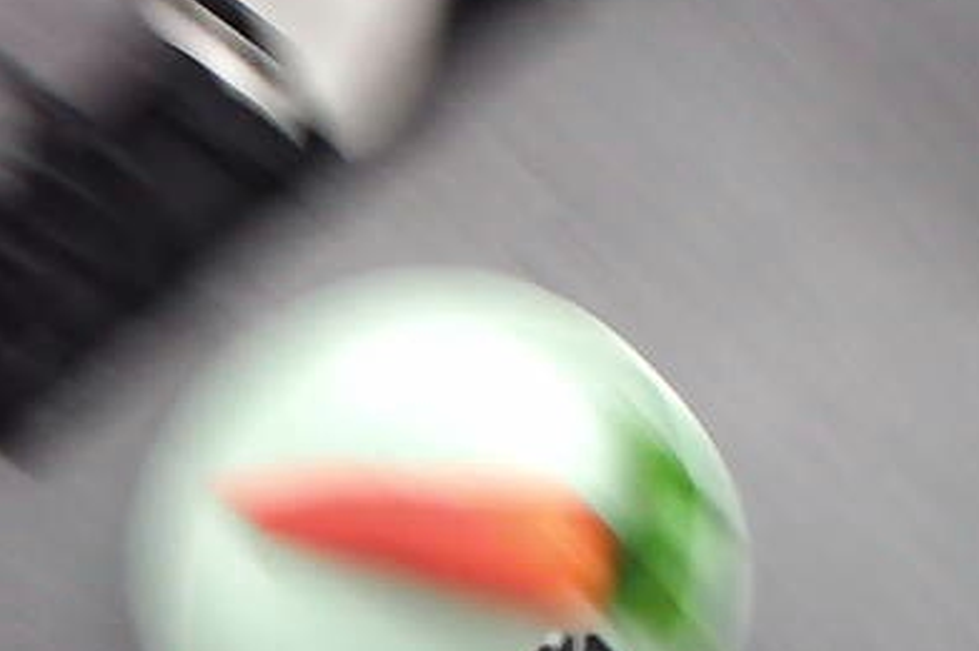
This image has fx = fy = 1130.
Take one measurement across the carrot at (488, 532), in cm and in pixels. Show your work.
Physical size ≈ 13.6 cm
Opposite edges: (273, 470), (617, 570)
Size in the image = √((617 − 273)² + (570 − 470)²) = 358 px
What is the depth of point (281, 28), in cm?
49.8
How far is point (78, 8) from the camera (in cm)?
60.2
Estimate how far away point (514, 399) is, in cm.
43.8
